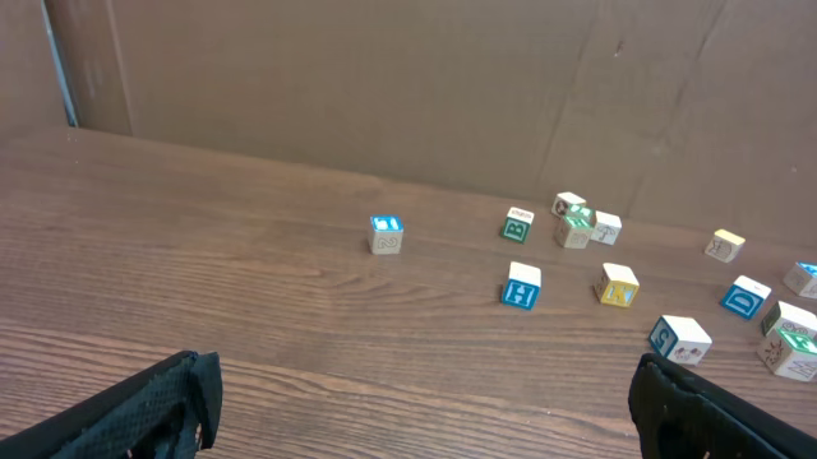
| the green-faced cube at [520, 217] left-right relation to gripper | Right |
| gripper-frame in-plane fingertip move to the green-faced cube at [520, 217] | Right by 13.3 cm and down by 13.4 cm |
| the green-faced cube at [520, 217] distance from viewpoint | 50.1 cm |
